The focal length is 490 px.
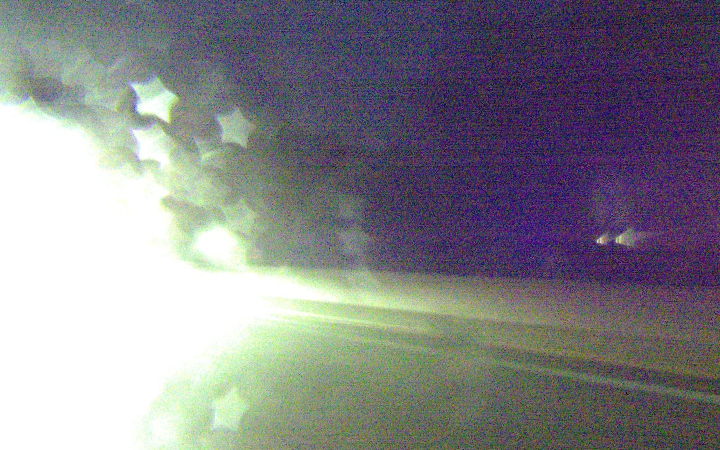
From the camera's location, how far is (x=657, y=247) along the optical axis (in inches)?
299

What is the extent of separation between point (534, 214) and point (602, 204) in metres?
4.47

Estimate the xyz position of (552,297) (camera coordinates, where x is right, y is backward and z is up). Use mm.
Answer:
(2502, -6290, -913)

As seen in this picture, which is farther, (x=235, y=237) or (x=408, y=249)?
(x=235, y=237)

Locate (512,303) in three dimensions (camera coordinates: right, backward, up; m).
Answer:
(2.07, -6.59, -1.04)

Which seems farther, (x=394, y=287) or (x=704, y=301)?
(x=394, y=287)

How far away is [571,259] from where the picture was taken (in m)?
7.54

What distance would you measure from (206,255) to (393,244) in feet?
17.9

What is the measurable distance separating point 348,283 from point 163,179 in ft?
17.5

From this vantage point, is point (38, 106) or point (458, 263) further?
point (458, 263)

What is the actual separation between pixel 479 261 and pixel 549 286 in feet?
6.49

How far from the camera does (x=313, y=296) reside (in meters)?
9.36

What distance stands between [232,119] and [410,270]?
5929 mm

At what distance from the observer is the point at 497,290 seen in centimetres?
681

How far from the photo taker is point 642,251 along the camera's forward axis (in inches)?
296

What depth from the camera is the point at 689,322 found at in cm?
524

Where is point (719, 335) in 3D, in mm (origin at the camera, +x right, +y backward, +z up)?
(3799, -5030, -1131)

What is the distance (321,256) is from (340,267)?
1803 millimetres

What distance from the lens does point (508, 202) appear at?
38.0 m

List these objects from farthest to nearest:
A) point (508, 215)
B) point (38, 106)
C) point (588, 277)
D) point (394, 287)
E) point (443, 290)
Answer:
1. point (508, 215)
2. point (394, 287)
3. point (443, 290)
4. point (588, 277)
5. point (38, 106)

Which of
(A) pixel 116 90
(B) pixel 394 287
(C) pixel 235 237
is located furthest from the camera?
(C) pixel 235 237

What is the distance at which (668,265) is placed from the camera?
22.7 ft

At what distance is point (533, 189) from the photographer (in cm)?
3454
